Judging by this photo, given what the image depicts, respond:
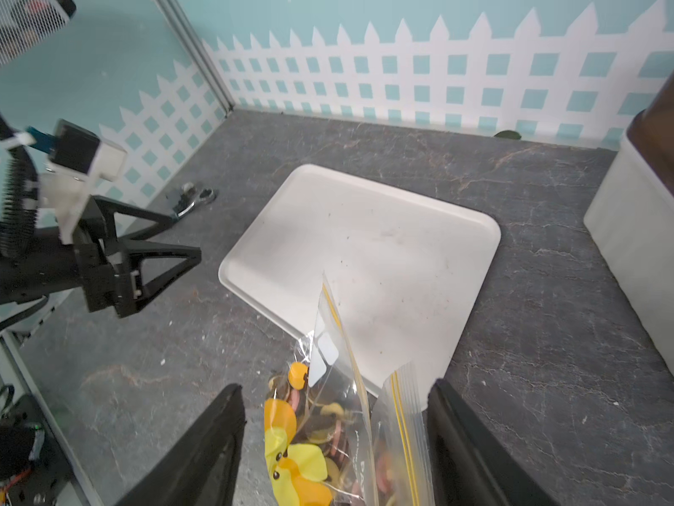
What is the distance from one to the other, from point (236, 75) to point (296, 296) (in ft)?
2.10

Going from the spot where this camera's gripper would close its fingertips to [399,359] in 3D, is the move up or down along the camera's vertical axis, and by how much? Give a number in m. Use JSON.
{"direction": "down", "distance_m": 0.073}

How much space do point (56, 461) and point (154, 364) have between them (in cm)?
16.3

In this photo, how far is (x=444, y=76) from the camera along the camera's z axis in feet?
1.66

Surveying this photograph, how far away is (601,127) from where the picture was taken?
0.45 meters

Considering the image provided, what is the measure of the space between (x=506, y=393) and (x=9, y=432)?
64.6cm

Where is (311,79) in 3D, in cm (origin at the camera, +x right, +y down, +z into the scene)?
(-6.1, -37.6, 64.7)

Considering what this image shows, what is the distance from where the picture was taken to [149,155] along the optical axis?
71.9 centimetres

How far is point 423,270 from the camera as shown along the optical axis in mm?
397

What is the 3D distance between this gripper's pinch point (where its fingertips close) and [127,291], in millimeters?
255

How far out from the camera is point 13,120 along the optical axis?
509 millimetres

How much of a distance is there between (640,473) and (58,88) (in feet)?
3.27

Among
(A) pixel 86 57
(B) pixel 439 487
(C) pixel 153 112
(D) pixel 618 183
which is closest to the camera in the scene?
(B) pixel 439 487

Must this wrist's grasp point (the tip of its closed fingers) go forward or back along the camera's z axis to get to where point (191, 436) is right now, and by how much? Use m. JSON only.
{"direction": "back", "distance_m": 0.024}

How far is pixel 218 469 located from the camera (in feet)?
0.26

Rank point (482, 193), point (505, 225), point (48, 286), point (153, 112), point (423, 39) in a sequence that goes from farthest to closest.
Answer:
point (153, 112) > point (423, 39) > point (482, 193) > point (505, 225) > point (48, 286)

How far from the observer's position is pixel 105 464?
1.274ft

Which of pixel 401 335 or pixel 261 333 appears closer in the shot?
pixel 401 335

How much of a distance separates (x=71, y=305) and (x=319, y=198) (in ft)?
1.80

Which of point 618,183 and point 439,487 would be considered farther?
point 618,183

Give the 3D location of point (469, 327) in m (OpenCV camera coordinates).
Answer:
(0.160, 0.084, 0.349)

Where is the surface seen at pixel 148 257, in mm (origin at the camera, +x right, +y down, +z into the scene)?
(-185, 4, 275)

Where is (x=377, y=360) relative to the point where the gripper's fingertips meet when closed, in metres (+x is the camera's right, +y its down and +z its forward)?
(0.051, 0.076, 0.260)

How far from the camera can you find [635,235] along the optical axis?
11.03 inches

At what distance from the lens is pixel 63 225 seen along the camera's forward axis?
0.25 meters

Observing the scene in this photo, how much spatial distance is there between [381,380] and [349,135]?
1.481ft

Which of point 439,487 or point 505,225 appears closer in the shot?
point 439,487
